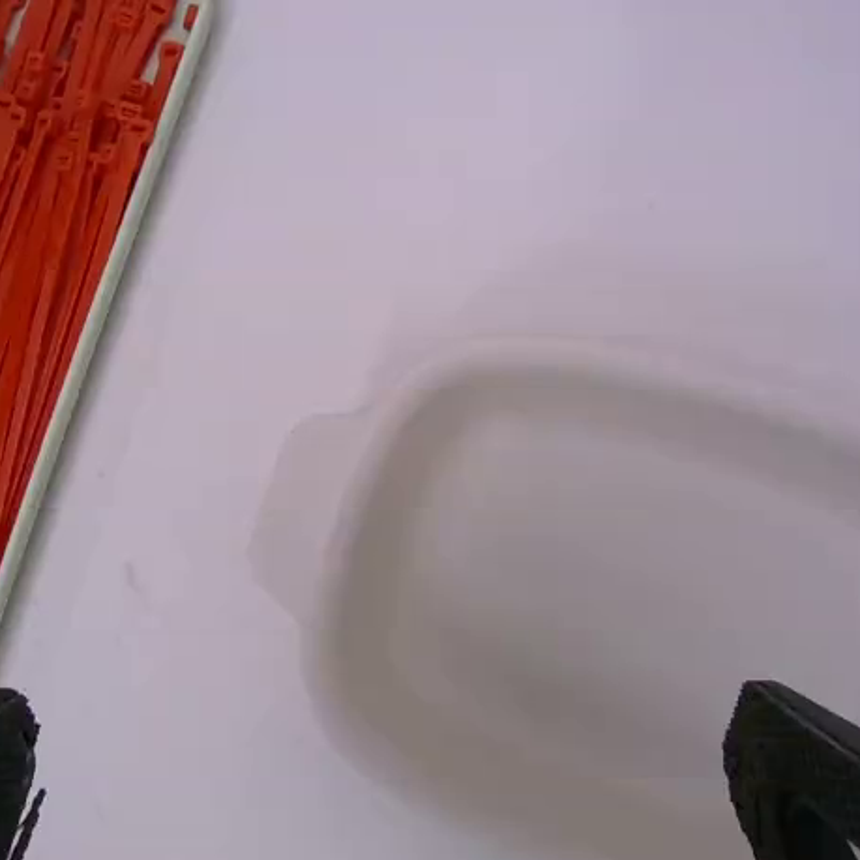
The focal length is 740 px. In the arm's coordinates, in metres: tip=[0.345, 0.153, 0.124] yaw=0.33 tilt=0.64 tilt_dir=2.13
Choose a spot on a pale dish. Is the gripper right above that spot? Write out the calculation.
Pale dish: pixel (622, 564)
Where the gripper would land: (465, 636)
Offset right in the picture: about 0.051 m
Offset up in the picture: about 0.024 m
Picture right, in the arm's axes = (cos(yaw), sin(yaw)) = (cos(0.33), sin(0.33)) = (0.946, 0.324)
Picture up, in the arm's axes = (-sin(yaw), cos(yaw)) = (-0.324, 0.946)
Move = offset right * picture right + offset up * picture up = 0.051 * (0.946, 0.324) + 0.024 * (-0.324, 0.946) = (0.040, 0.039) m
Goal = tip + move = (0.345, 0.153) + (0.040, 0.039) = (0.385, 0.192) m
Length of the move = sqrt(0.040^2 + 0.039^2) = 0.056 m
Lined up (within 0.02 m)? 0.056 >= 0.02, so no
